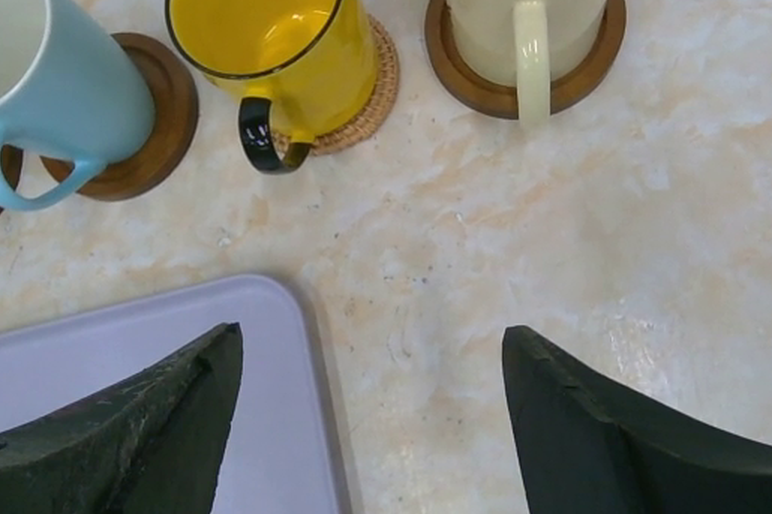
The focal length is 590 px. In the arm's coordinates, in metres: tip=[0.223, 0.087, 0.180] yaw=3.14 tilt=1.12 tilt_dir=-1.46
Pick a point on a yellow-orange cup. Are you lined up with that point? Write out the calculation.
Yellow-orange cup: at (264, 9)
Where the gripper would land if lowered straight down: (446, 368)
Offset right in the picture ≈ -0.092 m
Offset up in the picture ≈ 0.197 m
Picture right, in the arm's axes = (cos(yaw), sin(yaw)) = (cos(3.14), sin(3.14)) = (-1.000, 0.002)
Picture up, in the arm's axes = (-sin(yaw), cos(yaw)) = (-0.002, -1.000)
Move = offset right · picture right + offset up · picture up = -0.092 · (-1.000, 0.002) + 0.197 · (-0.002, -1.000) = (0.092, -0.197) m
Target = tip + move = (0.223, 0.087) + (0.092, -0.197) = (0.315, -0.110) m
Length of the move = √(0.092² + (-0.197)²) = 0.217 m
Lined up (within 0.02 m)? 0.217 ≥ 0.02, so no
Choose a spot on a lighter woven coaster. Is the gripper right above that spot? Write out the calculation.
Lighter woven coaster: at (362, 126)
Where the gripper would land if lowered straight down: (446, 368)
Offset right in the picture ≈ -0.043 m
Offset up in the picture ≈ 0.135 m
Picture right, in the arm's axes = (cos(yaw), sin(yaw)) = (cos(3.14), sin(3.14)) = (-1.000, 0.002)
Picture up, in the arm's axes = (-sin(yaw), cos(yaw)) = (-0.002, -1.000)
Move = offset right · picture right + offset up · picture up = -0.043 · (-1.000, 0.002) + 0.135 · (-0.002, -1.000) = (0.043, -0.135) m
Target = tip + move = (0.223, 0.087) + (0.043, -0.135) = (0.266, -0.048) m
Length of the move = √(0.043² + (-0.135)²) = 0.142 m
Lined up (within 0.02 m)? 0.142 ≥ 0.02, so no
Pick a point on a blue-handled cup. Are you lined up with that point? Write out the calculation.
Blue-handled cup: at (8, 59)
Where the gripper would land if lowered straight down: (446, 368)
Offset right in the picture ≈ -0.215 m
Offset up in the picture ≈ 0.156 m
Picture right, in the arm's axes = (cos(yaw), sin(yaw)) = (cos(3.14), sin(3.14)) = (-1.000, 0.002)
Picture up, in the arm's axes = (-sin(yaw), cos(yaw)) = (-0.002, -1.000)
Move = offset right · picture right + offset up · picture up = -0.215 · (-1.000, 0.002) + 0.156 · (-0.002, -1.000) = (0.215, -0.156) m
Target = tip + move = (0.223, 0.087) + (0.215, -0.156) = (0.438, -0.069) m
Length of the move = √(0.215² + (-0.156)²) = 0.266 m
Lined up (within 0.02 m)? 0.266 ≥ 0.02, so no
